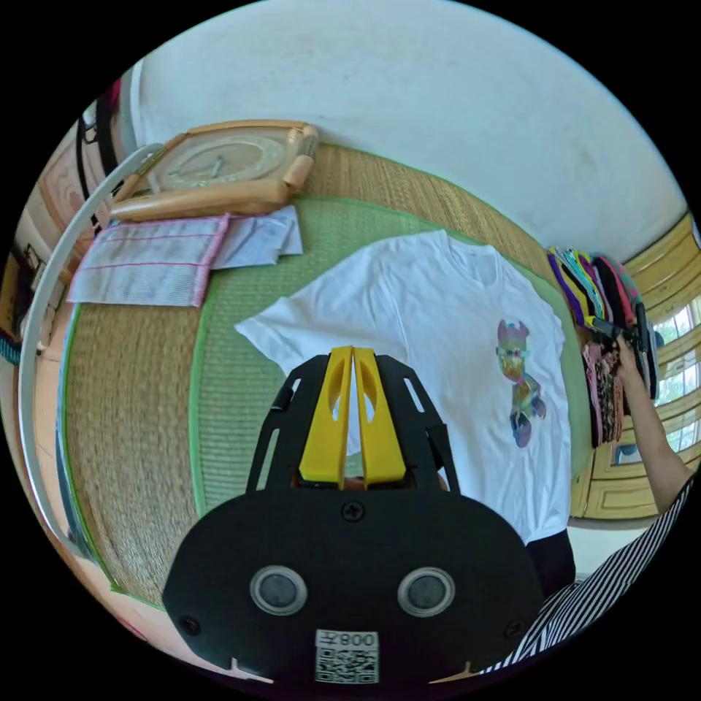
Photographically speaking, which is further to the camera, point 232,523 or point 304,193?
point 304,193

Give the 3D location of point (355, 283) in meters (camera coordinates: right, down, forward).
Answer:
(0.003, -0.093, 0.258)

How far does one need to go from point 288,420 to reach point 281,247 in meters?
0.24

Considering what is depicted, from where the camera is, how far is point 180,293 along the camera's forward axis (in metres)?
0.18

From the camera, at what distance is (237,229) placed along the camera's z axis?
0.750 feet

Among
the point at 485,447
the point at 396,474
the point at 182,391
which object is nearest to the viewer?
the point at 396,474

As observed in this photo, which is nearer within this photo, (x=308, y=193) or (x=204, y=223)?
(x=204, y=223)

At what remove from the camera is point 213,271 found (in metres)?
0.21

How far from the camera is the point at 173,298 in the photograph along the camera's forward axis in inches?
7.15

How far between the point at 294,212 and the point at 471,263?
343mm

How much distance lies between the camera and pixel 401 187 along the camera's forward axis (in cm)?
36.6

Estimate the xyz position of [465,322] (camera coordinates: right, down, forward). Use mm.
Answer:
(183, -54, 305)

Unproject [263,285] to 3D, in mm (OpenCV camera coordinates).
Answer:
(-109, -86, 228)

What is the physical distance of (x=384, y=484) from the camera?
6.1 centimetres

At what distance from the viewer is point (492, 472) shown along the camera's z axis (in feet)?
0.83

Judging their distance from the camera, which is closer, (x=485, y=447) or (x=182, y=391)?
(x=182, y=391)

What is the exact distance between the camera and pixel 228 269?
219 mm

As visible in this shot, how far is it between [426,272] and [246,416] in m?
0.32

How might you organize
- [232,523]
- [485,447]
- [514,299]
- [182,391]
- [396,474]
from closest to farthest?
[232,523] < [396,474] < [182,391] < [485,447] < [514,299]

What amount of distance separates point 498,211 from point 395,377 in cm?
85.5

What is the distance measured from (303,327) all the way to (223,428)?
0.14m

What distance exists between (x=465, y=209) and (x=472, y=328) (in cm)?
39.7

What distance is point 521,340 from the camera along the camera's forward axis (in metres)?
0.35
